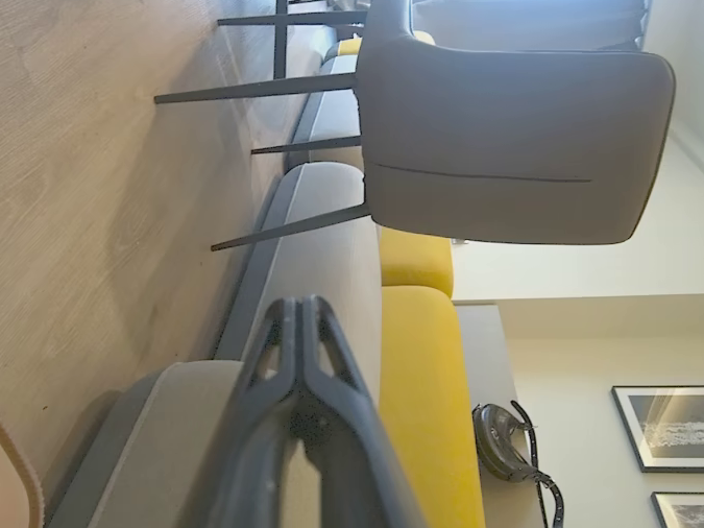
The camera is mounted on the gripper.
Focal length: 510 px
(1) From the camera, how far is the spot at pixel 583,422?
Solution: 2.547 m.
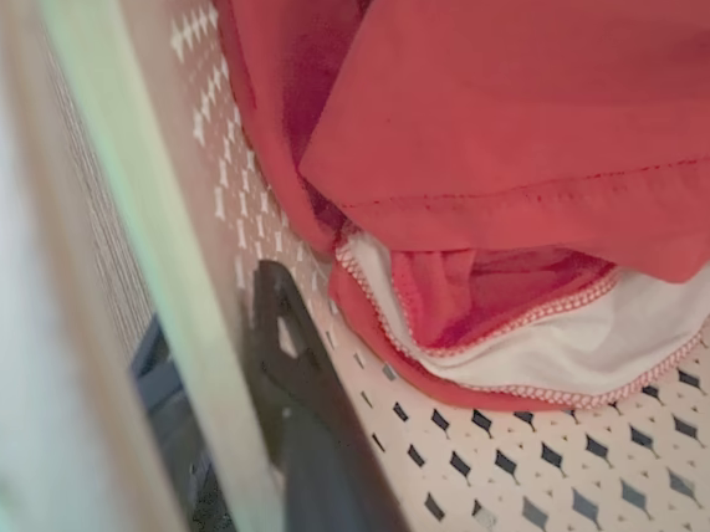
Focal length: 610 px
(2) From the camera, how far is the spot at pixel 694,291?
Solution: 0.179 m.
